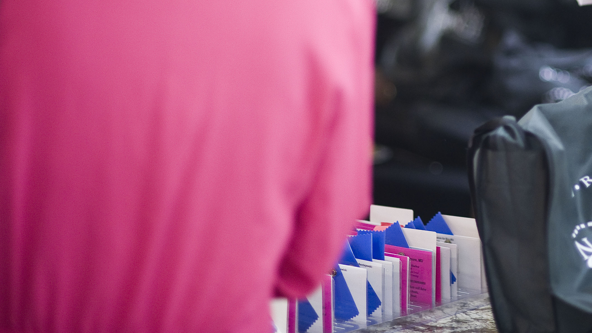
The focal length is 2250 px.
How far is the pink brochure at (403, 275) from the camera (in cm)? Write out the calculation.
Edges: (387, 244), (405, 314)
Physical size: about 10.3 cm
Apparent size = sqrt((405 - 387)^2 + (314 - 244)^2) = 72 px
Distance = focal length * physical size / apparent size = 2250 * 10.3 / 72 = 321.9 cm
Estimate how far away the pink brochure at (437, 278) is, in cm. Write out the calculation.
Edges: (438, 246), (438, 303)
Physical size: about 8.3 cm
Apparent size = 303 - 246 = 57 px
Distance = focal length * physical size / apparent size = 2250 * 8.3 / 57 = 327.6 cm
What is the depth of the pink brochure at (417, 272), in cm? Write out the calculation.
Edges: (410, 247), (410, 304)
Physical size: about 8.2 cm
Apparent size = 304 - 247 = 57 px
Distance = focal length * physical size / apparent size = 2250 * 8.2 / 57 = 323.7 cm
